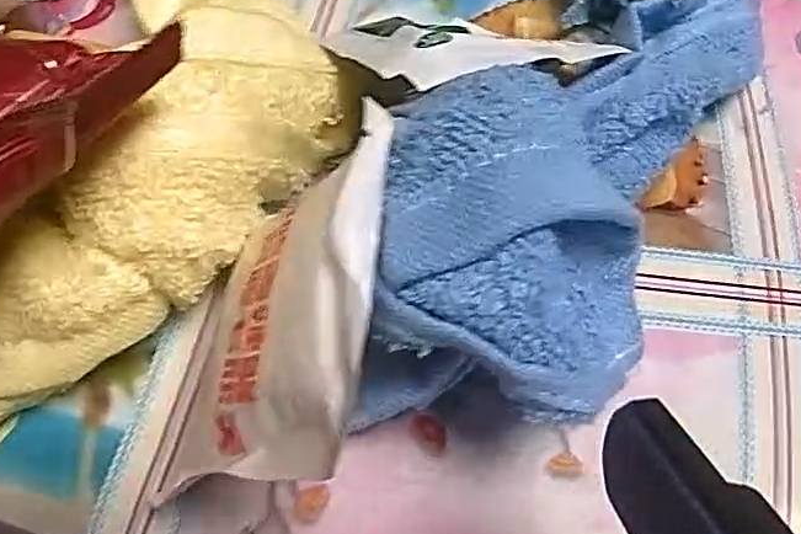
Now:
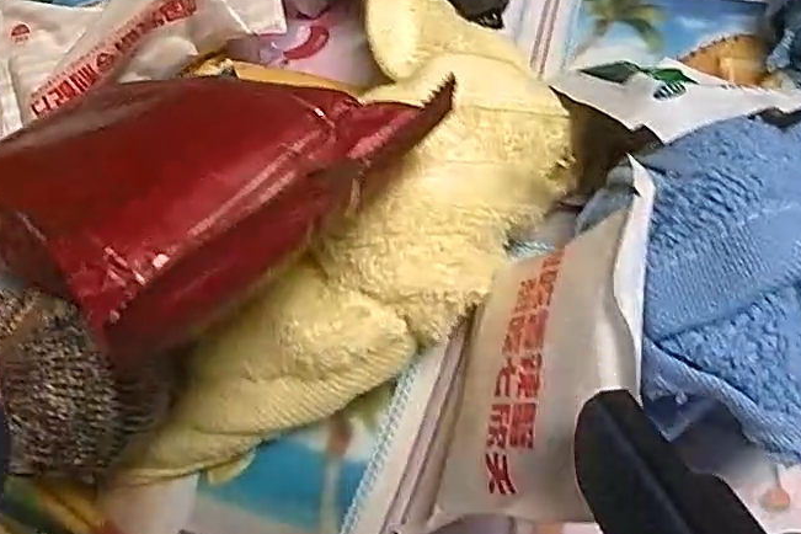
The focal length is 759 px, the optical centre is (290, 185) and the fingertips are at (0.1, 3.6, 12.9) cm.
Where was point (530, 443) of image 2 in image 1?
[252, 397]
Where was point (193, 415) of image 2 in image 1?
out of view
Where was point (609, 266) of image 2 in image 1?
[331, 208]
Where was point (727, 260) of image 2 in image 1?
[469, 202]
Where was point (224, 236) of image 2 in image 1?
out of view
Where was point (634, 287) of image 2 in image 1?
[364, 231]
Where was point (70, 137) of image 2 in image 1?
out of view
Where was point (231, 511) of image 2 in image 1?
out of view
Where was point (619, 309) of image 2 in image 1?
[339, 251]
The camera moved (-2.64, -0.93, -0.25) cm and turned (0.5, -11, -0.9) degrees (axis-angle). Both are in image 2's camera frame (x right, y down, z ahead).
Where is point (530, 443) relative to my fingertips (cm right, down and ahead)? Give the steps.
Same point in image 1: (252, 397)
Lens distortion: too large to triangulate
Depth by eye ≈ 13.0 cm
Right of the camera ≈ 4.4 cm
Down from the camera ≈ 4.8 cm
Offset = (right, down, depth) - fingertips = (4.4, 4.8, 13.0) - (0.1, 3.6, 12.9) = (4.3, 1.2, 0.1) cm
Would closing now pinch that exact spot? maybe
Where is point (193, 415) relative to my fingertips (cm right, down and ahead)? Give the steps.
Same point in image 1: out of view, so can't triangulate
Depth by eye ≈ 17.9 cm
Right of the camera ≈ -2.4 cm
Down from the camera ≈ 5.6 cm
Offset = (right, down, depth) - fingertips = (-2.4, 5.6, 17.9) - (0.1, 3.6, 12.9) = (-2.5, 2.0, 5.0) cm
Would closing now pinch that exact spot? no
